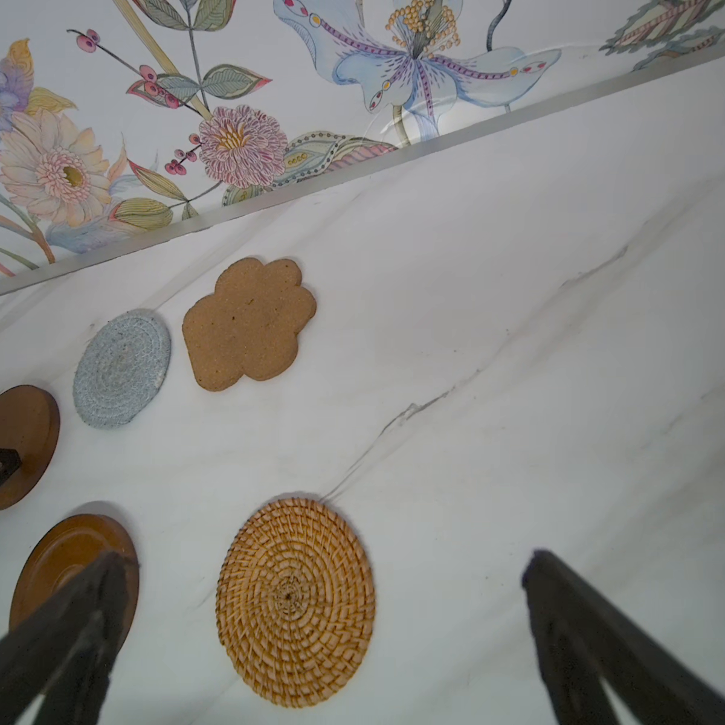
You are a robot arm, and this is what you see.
Operator: Let's figure out how wide the tan flower-shaped coaster at (245,323) is. A rough figure will do.
Robot: Approximately 123 millimeters.
Operator: distance camera the golden rattan coaster at (293,595)
A rough figure will do.
Robot: Its depth is about 260 millimeters.
Operator: How long would a straight line from the golden rattan coaster at (293,595) to the tan flower-shaped coaster at (245,323) be? A rough figure will do.
Robot: About 196 millimeters, straight-line.
